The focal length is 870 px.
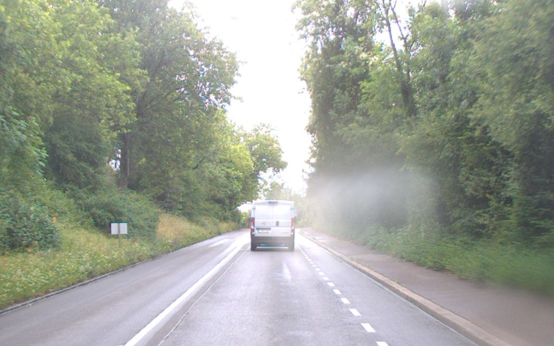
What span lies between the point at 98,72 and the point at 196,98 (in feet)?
57.4

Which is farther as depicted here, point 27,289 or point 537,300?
point 27,289

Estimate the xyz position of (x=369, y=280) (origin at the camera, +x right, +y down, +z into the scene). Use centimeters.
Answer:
(226, 250, 2114)

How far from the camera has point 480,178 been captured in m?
20.8

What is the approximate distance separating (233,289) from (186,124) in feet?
122

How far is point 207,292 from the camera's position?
704 inches

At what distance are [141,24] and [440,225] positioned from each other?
29670mm

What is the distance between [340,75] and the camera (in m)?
44.9

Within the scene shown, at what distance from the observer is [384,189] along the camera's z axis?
39868 millimetres

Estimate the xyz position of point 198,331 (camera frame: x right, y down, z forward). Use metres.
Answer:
(-1.05, 2.02, 11.56)

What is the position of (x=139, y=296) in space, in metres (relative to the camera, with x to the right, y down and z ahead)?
(-2.84, 2.43, 17.97)

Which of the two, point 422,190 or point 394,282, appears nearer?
point 394,282

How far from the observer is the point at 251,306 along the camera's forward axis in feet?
48.6

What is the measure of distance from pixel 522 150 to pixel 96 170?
26.1 meters

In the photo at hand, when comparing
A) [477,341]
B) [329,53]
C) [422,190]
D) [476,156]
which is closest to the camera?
[477,341]

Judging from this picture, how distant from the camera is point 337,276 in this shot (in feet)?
74.0

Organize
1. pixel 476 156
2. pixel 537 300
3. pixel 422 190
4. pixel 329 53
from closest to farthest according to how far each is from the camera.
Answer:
pixel 537 300
pixel 476 156
pixel 422 190
pixel 329 53

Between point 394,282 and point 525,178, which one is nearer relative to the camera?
point 525,178

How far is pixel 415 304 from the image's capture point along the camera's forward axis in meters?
15.5

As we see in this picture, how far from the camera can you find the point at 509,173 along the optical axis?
1789 cm

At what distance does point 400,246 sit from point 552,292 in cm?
1637

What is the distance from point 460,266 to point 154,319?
811 cm

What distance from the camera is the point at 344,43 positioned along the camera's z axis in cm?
4472
